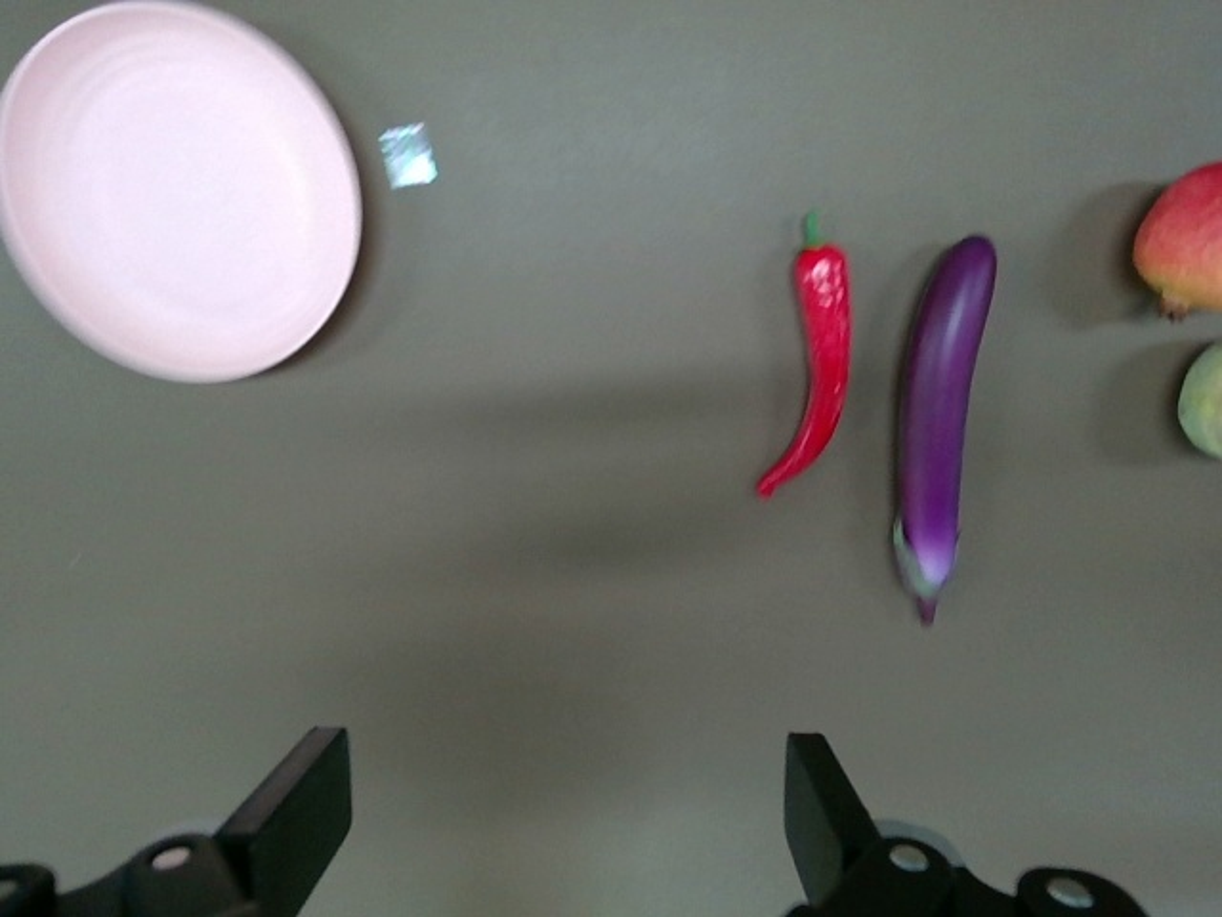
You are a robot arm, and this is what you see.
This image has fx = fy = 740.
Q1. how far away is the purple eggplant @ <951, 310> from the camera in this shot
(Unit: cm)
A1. approx. 42.6 cm

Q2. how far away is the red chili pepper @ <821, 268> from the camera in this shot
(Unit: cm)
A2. approx. 42.8 cm

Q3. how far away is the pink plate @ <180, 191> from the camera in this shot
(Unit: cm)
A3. approx. 42.4 cm

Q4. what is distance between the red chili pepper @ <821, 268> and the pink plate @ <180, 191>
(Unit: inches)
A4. approx. 14.7 in

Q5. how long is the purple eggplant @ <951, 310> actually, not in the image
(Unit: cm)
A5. approx. 22.5 cm

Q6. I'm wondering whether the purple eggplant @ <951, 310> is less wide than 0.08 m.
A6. yes

